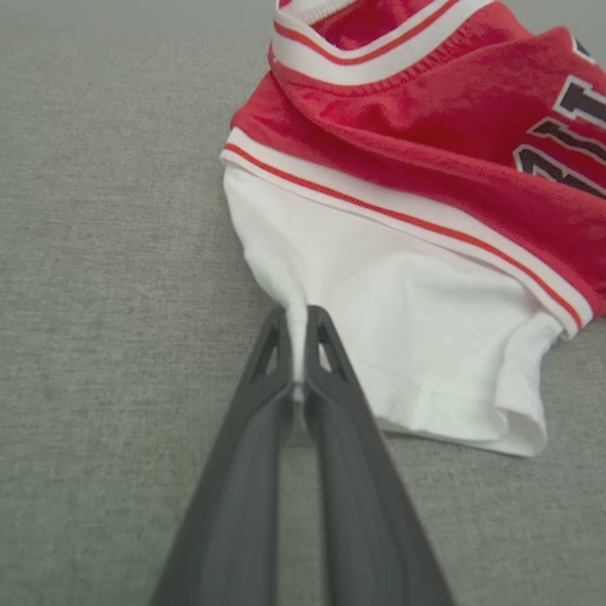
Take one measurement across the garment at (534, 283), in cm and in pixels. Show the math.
Real size ≈ 14.5 cm
Edges: (534, 35), (534, 454)
Size in pixels = 454 - 35 = 419 px
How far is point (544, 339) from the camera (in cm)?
14.8
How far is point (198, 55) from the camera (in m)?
0.284
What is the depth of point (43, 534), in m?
0.097
